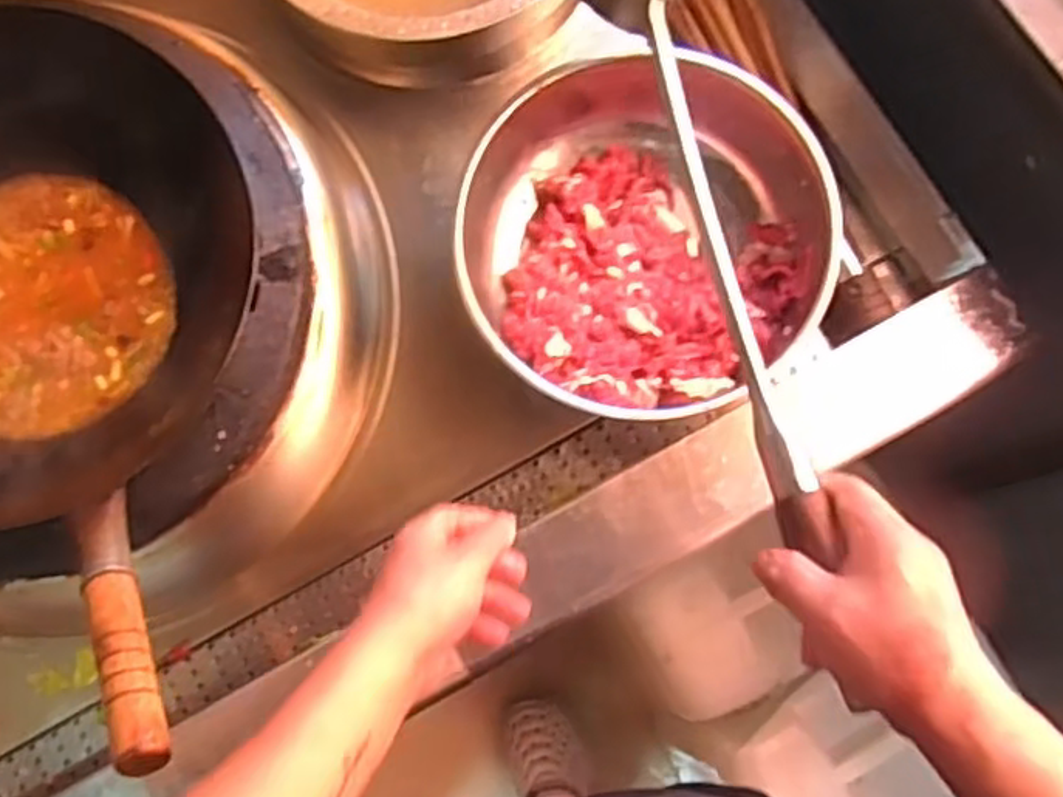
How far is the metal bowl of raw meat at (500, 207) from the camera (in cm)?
74.0
